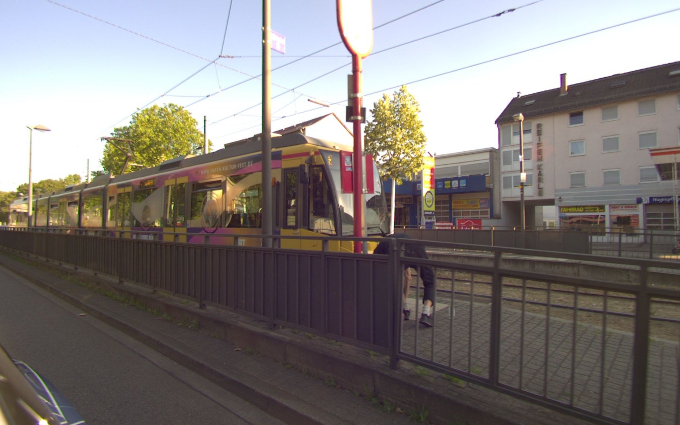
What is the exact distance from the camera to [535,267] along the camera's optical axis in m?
9.83

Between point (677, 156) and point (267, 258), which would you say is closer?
point (267, 258)

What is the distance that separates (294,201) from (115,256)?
11.2ft

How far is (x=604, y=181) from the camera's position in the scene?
104ft

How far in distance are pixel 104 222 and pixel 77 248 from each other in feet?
25.7

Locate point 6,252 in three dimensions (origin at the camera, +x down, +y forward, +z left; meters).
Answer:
(1.54, 14.57, 13.39)

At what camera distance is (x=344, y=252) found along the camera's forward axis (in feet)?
23.2

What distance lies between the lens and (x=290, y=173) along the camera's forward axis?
768 centimetres

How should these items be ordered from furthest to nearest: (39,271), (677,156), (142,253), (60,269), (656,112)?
(656,112), (677,156), (39,271), (60,269), (142,253)

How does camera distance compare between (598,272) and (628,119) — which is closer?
(598,272)

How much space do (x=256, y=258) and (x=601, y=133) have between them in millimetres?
34835

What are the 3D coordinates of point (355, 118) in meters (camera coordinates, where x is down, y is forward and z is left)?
(-0.84, 3.36, -0.14)

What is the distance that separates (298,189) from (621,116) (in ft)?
113

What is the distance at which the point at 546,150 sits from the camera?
34.5m

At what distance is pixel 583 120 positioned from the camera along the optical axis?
32580 mm

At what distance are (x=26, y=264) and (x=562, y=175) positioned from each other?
1488 inches

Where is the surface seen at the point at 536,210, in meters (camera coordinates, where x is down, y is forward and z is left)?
(-0.21, 46.85, -25.08)

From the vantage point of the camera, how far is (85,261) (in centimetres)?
763

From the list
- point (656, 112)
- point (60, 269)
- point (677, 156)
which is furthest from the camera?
point (656, 112)

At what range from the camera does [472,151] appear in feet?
125

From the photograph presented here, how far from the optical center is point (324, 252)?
7.28 m

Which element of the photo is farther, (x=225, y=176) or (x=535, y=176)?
(x=535, y=176)

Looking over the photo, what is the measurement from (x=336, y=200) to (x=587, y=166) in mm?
32488
